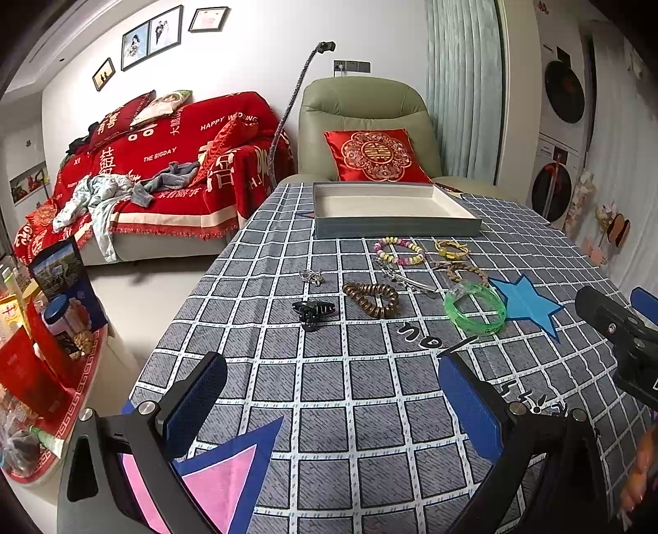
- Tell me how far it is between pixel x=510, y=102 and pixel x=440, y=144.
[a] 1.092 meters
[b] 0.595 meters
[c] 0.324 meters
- b
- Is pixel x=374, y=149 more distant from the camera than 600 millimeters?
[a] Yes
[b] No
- a
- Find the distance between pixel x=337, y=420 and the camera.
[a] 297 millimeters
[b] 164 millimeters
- b
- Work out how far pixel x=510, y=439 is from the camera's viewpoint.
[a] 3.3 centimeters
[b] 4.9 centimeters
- b
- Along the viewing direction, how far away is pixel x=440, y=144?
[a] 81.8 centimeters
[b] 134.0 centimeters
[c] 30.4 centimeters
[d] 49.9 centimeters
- b
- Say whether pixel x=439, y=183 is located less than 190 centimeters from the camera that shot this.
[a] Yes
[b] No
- a
